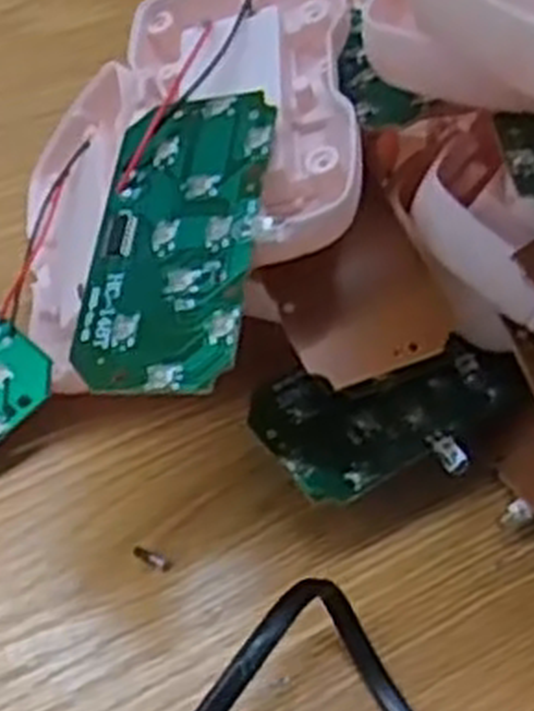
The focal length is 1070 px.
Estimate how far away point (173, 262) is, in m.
0.228
